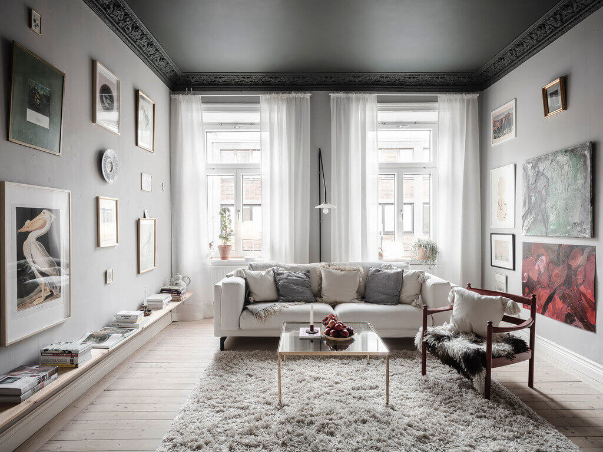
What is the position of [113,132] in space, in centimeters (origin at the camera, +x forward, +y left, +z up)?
(339, 175, 87)

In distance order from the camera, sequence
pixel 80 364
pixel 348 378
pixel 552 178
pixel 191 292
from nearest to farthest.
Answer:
pixel 80 364 < pixel 348 378 < pixel 552 178 < pixel 191 292

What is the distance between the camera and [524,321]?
2883mm

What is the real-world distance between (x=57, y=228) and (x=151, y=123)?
82.1 inches

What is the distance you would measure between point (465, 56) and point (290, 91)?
7.16 feet

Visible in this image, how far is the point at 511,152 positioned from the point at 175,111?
4.26 metres

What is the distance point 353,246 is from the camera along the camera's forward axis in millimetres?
4848

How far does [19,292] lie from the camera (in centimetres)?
218

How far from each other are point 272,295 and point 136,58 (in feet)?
9.63

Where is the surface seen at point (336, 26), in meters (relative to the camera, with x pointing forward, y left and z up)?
(3.61, -0.35, 1.98)

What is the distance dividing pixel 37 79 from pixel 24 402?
6.42 ft

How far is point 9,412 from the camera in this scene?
1.84m

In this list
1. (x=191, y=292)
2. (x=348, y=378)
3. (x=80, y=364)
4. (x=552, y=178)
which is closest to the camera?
(x=80, y=364)

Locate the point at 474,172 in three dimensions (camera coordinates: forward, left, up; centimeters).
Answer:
(483, -230, 72)

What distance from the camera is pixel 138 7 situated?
3299 mm

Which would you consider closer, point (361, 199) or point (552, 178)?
point (552, 178)

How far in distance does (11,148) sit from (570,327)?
4520 mm

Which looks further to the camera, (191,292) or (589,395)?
(191,292)

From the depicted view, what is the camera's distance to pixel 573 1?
3109mm

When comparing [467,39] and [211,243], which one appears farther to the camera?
[211,243]

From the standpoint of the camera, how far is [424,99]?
499cm

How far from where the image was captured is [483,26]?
3615mm

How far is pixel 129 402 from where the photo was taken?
265 centimetres
